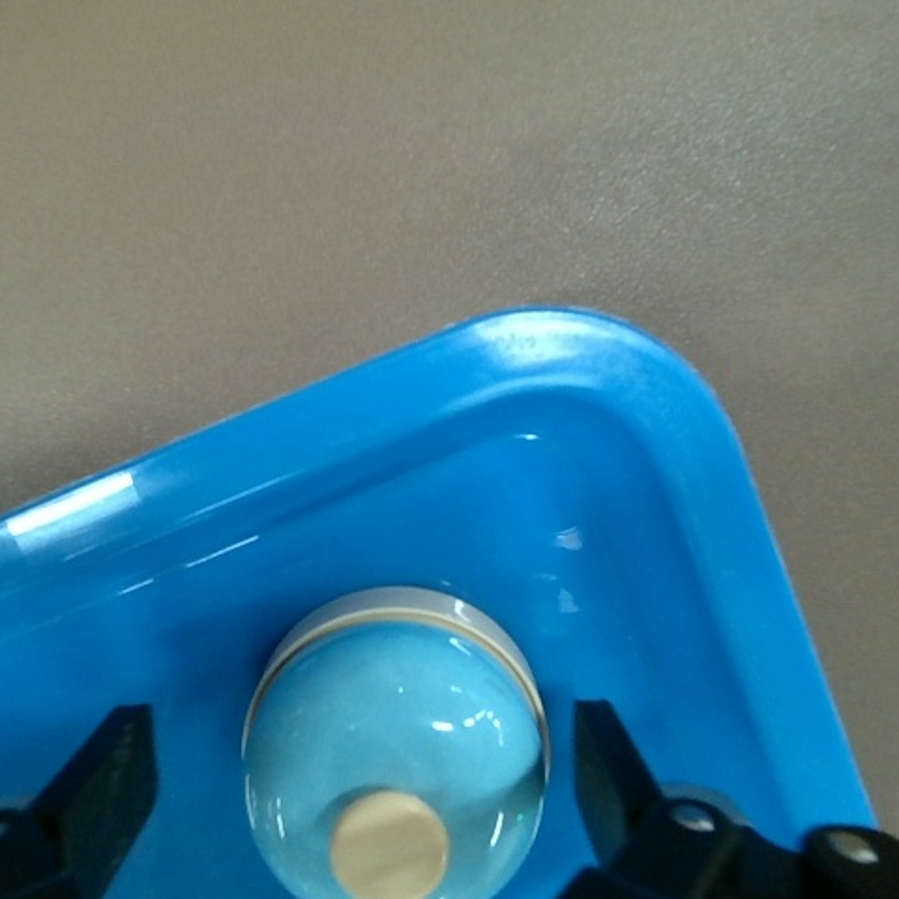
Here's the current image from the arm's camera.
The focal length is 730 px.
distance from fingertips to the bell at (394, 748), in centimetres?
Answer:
4.2 centimetres.
